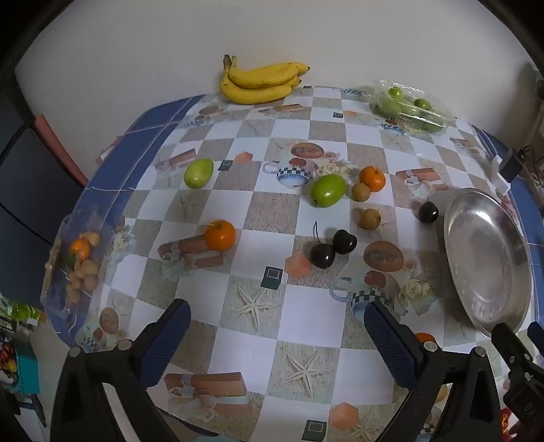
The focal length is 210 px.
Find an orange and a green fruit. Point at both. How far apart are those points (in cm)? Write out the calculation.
Orange: at (220, 235), depth: about 23.0 cm
Green fruit: at (327, 190), depth: about 24.4 cm
Gap in the image plane: about 13.7 cm
Depth gap = 24.4 - 23.0 = 1.4 cm
Straight-line distance = sqrt(gap in the image plane^2 + depth gap^2) = sqrt(13.7^2 + 1.4^2) = 13.8 cm
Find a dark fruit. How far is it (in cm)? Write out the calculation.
Location: (344, 243)
Edge pixels: (333, 236), (354, 249)
Size in the image = sqrt((354 - 333)^2 + (249 - 236)^2) = 25 px
Real size: about 2.7 cm
Distance from the camera = focal length * real size / size in the image = 210 * 2.7 / 25 = 22.7 cm
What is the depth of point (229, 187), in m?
0.298
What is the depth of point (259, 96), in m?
0.390
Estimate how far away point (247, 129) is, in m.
0.359
